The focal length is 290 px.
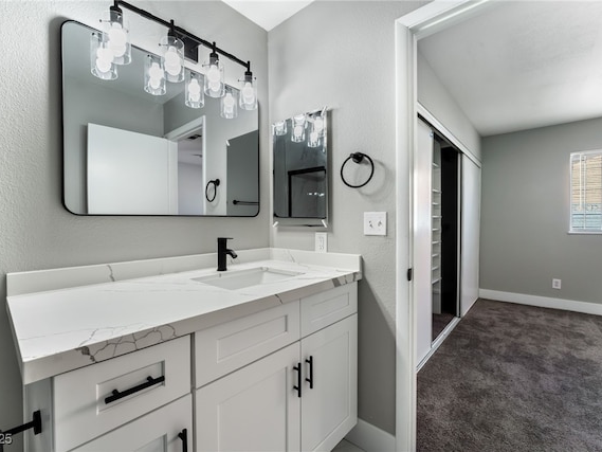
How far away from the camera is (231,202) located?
5.68ft

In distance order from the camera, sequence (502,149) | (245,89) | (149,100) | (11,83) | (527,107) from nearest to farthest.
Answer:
(11,83), (149,100), (245,89), (527,107), (502,149)

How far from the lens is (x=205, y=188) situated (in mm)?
1592

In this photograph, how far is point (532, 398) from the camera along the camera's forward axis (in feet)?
6.46

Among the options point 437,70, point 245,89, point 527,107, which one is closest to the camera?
point 245,89

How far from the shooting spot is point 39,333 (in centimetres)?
67

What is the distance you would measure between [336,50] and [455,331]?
9.49 feet

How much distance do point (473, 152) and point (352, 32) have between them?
9.92 feet

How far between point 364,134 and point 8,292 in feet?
5.25

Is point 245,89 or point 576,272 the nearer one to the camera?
point 245,89

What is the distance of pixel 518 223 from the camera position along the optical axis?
4181 mm

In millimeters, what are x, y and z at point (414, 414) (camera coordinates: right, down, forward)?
(541, 903, 1432)

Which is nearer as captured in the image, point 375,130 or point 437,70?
point 375,130

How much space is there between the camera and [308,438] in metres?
1.20

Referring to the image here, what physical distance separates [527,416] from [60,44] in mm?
3001

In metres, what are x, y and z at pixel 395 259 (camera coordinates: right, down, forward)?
(0.44, 0.16, 1.41)

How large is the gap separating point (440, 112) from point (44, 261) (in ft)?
9.54

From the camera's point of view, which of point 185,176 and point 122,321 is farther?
point 185,176

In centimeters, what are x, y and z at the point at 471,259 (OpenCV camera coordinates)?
(221, 44, 390)

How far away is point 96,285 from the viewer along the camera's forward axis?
1.17 m

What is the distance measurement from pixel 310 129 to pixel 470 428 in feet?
6.24

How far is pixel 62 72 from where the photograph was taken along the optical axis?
3.66 feet

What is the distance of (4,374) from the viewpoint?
0.99 meters
